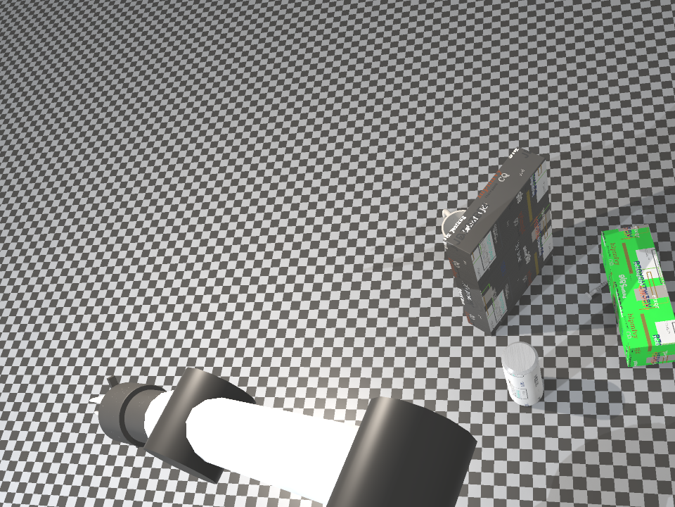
the box at column 502, row 240 depth (m): 1.091
the can at column 522, row 373 depth (m): 1.057
the point at column 572, row 474 depth (m): 1.091
